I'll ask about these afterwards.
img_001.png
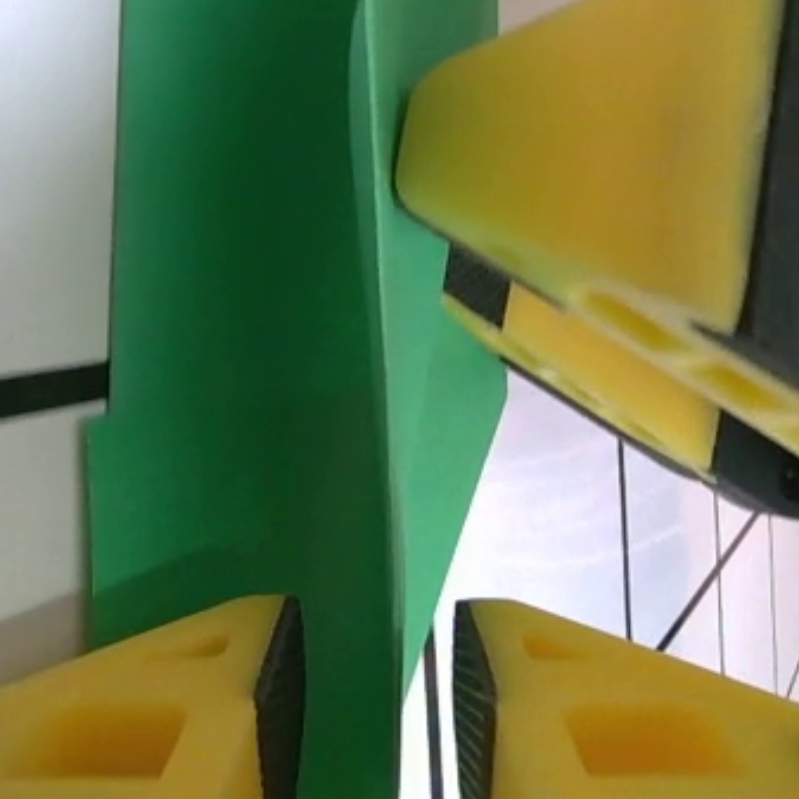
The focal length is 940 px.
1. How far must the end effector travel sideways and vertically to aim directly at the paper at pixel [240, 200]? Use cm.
1.6 cm to the left, then 3.4 cm up
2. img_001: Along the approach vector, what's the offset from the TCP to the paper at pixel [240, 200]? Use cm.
3.5 cm
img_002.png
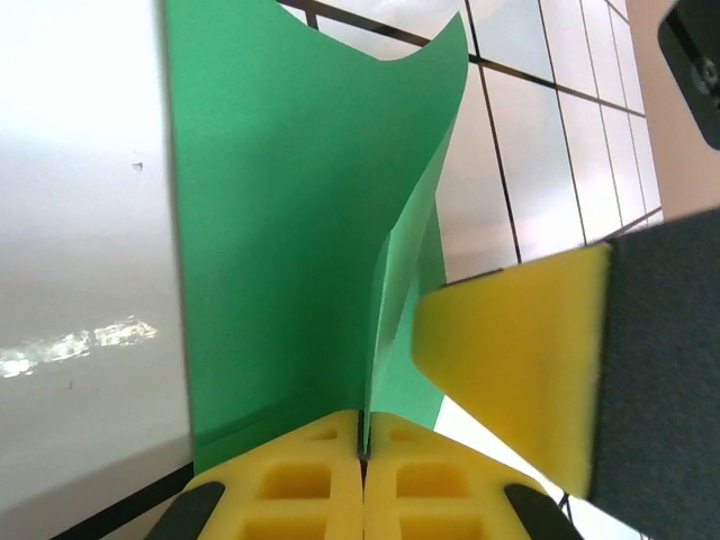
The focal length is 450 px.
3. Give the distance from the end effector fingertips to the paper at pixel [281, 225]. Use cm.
4.9 cm
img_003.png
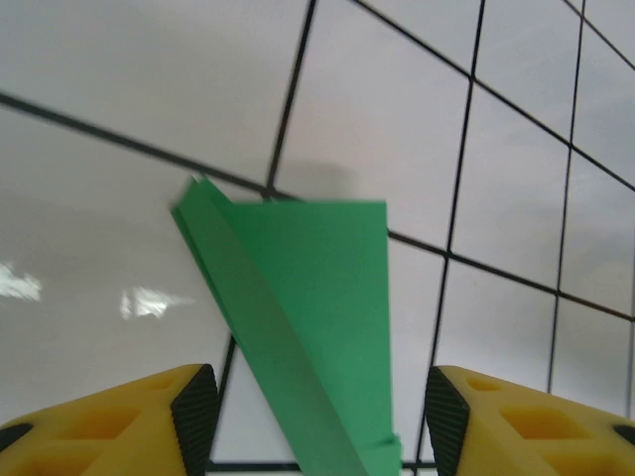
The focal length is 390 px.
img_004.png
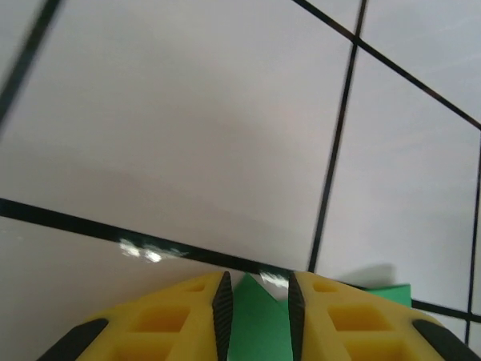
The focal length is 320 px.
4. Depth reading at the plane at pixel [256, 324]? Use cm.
10.0 cm
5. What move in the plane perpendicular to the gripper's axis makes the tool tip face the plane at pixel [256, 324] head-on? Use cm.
0.1 cm to the left, then 1.5 cm down
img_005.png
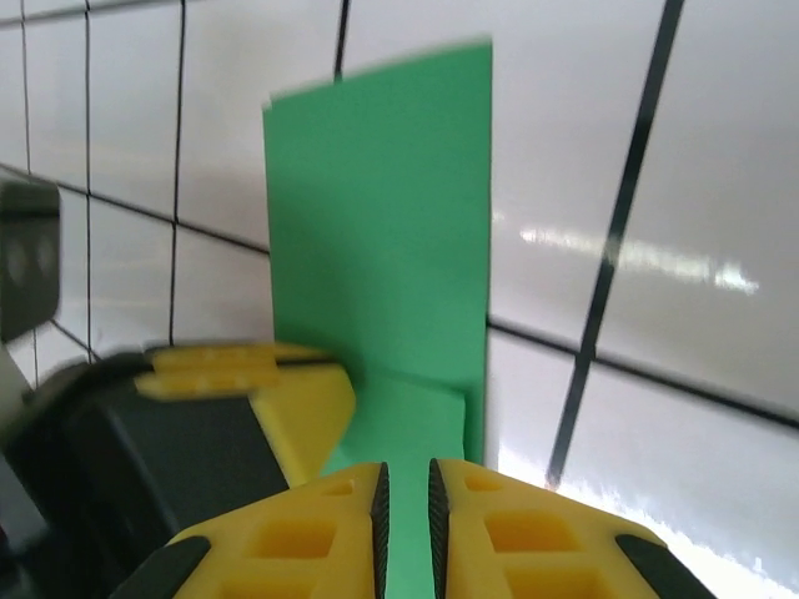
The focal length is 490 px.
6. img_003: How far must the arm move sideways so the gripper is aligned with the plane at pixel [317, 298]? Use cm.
0.1 cm to the left
